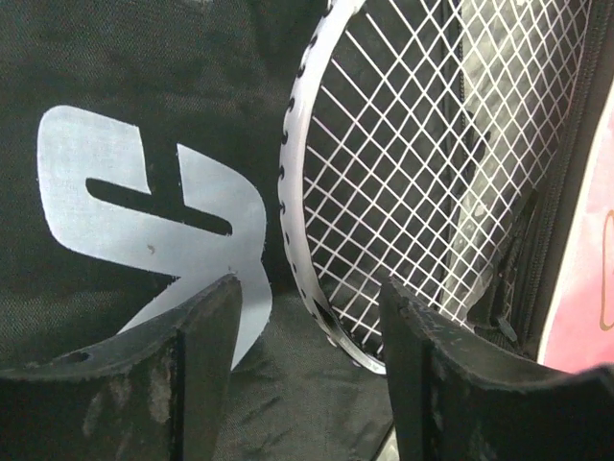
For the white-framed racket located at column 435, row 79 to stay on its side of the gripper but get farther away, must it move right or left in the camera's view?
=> right
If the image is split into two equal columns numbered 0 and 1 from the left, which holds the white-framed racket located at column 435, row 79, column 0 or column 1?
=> column 1
